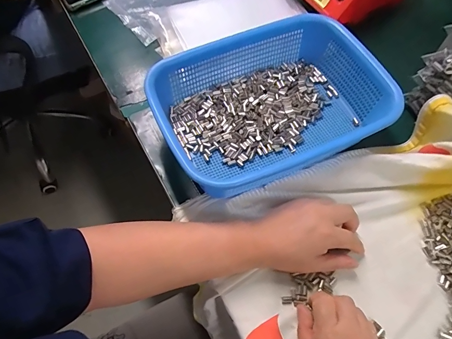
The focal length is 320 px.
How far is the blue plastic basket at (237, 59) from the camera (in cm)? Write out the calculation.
Opposite edges: (166, 144), (376, 58)
Physical size: about 30.1 cm
Apparent size = sqrt((376 - 166)^2 + (144 - 58)^2) = 227 px
Distance = focal length * physical size / apparent size = 320 * 30.1 / 227 = 42.4 cm
